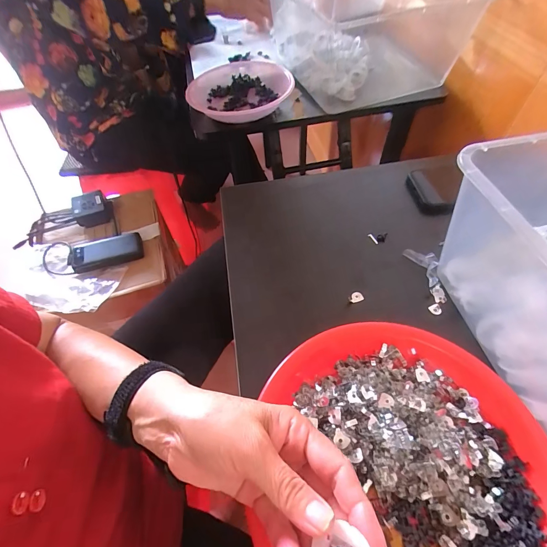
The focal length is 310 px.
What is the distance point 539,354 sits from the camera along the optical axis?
278 millimetres

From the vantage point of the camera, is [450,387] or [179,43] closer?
[450,387]

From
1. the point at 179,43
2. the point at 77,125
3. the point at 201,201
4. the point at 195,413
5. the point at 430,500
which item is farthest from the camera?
the point at 201,201

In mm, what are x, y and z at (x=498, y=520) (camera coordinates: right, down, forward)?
(163, 179, 227)

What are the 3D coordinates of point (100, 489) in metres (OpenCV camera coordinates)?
(-0.140, 0.175, 0.252)

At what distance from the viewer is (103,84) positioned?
0.700 meters

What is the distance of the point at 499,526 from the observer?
0.738 feet

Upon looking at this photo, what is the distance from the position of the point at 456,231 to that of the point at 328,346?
0.583 feet

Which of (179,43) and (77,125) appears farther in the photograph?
(77,125)

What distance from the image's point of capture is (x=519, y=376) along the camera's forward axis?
0.278 m

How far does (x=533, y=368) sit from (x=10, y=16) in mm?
960

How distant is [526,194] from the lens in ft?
1.257

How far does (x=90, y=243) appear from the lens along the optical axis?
2.392 ft

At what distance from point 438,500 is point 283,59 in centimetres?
78.7

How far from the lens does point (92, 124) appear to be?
745mm

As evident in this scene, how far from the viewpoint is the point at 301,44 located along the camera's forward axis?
679 mm

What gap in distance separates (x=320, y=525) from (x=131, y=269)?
0.664 meters

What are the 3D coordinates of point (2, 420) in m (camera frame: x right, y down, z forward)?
(-0.182, 0.099, 0.209)

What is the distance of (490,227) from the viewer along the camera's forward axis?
30.8 centimetres

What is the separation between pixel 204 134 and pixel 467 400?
54.6cm

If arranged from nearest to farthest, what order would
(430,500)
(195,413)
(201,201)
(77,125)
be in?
1. (195,413)
2. (430,500)
3. (77,125)
4. (201,201)

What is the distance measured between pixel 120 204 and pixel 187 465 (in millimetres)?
703

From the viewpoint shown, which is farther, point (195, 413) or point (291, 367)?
point (291, 367)
